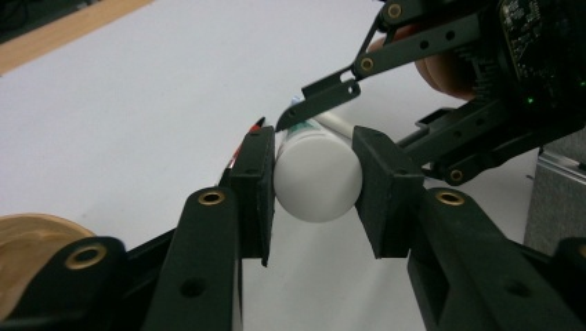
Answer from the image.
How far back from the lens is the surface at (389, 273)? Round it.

8 inches.

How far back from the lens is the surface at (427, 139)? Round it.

5 inches.

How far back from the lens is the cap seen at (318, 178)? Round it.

4 inches.

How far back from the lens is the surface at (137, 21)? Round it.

15 inches.

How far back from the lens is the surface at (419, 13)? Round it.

5 inches.

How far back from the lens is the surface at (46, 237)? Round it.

6 inches.

